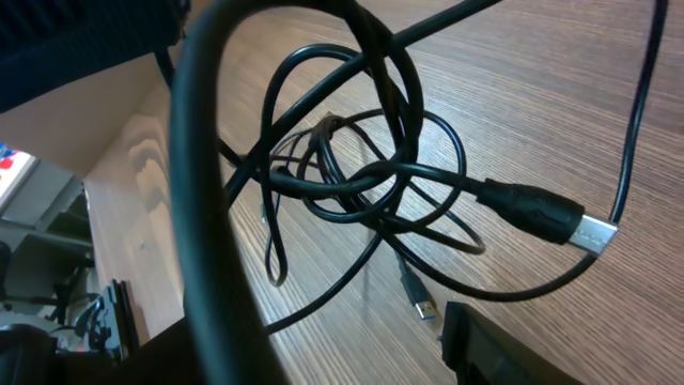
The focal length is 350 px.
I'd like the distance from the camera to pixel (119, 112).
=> The range from the camera to pixel (119, 112) is 29.4 inches.
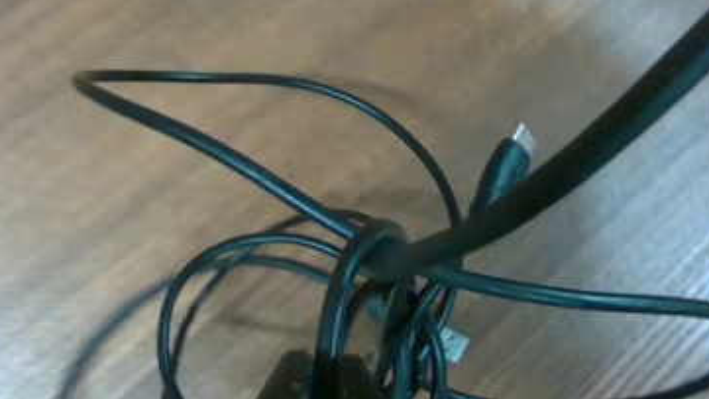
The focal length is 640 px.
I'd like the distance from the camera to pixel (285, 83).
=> The range from the camera to pixel (285, 83) is 10.8 inches.
